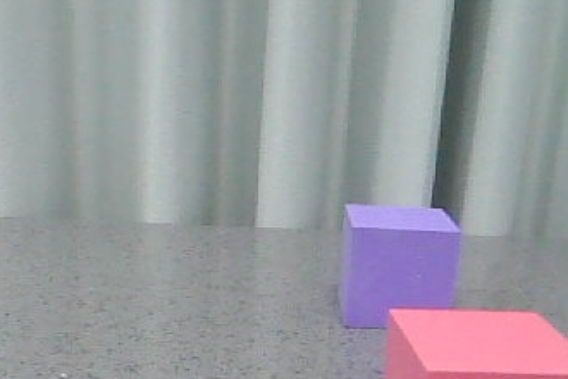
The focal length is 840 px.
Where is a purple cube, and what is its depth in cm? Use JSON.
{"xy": [401, 250], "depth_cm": 47.3}
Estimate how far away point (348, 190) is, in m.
0.734
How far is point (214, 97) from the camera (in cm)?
70.8
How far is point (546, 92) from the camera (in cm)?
70.7
